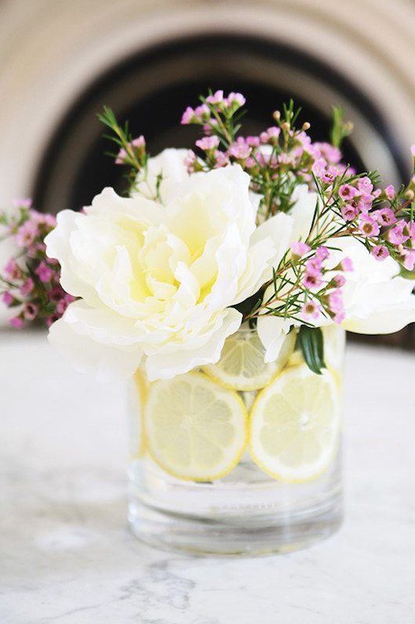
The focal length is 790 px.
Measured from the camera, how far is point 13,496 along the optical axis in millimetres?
707

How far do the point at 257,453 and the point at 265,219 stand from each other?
17 centimetres

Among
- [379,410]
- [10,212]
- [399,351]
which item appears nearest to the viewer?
[379,410]

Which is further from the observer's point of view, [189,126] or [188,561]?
[189,126]

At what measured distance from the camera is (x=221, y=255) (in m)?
0.49

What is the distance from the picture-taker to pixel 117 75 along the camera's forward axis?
8.57 ft

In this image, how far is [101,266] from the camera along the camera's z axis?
52 cm

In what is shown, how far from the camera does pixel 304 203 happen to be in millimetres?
549

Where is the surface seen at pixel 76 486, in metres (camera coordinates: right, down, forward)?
(-0.12, 0.16, 0.73)

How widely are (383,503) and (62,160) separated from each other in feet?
7.20

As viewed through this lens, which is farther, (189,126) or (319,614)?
(189,126)

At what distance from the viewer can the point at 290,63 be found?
2.54 metres

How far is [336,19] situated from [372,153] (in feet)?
1.43

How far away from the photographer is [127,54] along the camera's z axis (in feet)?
8.47

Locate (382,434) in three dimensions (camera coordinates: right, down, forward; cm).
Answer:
(19, 14, 88)

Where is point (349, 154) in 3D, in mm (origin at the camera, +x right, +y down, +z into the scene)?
(460, -511, 2559)

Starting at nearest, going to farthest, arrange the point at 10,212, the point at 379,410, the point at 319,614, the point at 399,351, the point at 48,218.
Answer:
the point at 319,614 → the point at 48,218 → the point at 379,410 → the point at 399,351 → the point at 10,212

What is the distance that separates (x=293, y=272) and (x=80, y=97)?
2.24 m

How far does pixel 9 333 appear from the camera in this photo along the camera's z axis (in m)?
1.53

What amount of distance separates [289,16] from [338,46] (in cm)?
19

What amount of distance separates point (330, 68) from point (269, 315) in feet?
7.14

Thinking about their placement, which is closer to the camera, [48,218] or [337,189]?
[337,189]

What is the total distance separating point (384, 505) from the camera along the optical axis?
26.2 inches
